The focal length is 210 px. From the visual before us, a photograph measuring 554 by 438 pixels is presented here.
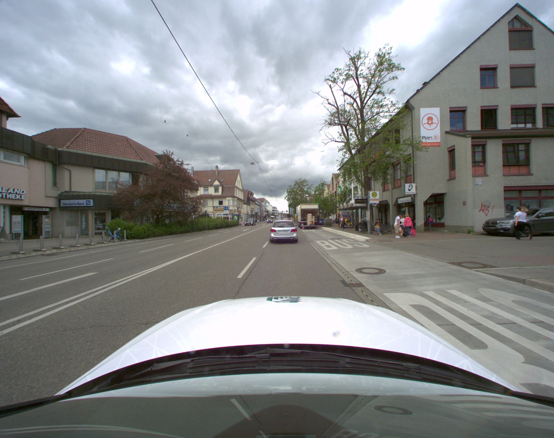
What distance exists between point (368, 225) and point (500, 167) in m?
9.61

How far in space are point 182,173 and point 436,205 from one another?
2492 centimetres

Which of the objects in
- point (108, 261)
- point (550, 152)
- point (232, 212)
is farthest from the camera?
point (232, 212)

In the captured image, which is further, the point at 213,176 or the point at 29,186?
the point at 213,176

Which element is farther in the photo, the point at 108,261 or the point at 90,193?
the point at 90,193

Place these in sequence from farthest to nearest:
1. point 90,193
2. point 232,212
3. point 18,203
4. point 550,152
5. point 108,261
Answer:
point 232,212 > point 90,193 > point 18,203 > point 550,152 > point 108,261

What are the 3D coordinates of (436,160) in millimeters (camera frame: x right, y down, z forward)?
(12131, -4369, 16113)

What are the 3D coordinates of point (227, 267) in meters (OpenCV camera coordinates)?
(-1.71, 1.56, 6.62)

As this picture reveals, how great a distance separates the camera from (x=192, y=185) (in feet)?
75.5

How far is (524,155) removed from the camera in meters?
14.9

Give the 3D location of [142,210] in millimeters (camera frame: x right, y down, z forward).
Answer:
(-12077, -633, 18114)

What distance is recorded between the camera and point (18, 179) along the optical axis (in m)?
16.1

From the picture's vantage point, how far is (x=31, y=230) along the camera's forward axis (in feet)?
64.5

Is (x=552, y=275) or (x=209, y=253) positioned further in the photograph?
(x=209, y=253)

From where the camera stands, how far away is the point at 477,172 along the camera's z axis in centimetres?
1482

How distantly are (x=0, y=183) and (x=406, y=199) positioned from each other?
31.5 m

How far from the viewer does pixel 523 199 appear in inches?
578

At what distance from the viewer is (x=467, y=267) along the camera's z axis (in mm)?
5515

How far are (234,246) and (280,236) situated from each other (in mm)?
2711

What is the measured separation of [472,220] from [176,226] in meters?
26.1

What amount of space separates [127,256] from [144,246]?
3816 millimetres

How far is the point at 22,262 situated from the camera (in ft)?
28.6

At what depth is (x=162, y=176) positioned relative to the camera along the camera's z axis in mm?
21052
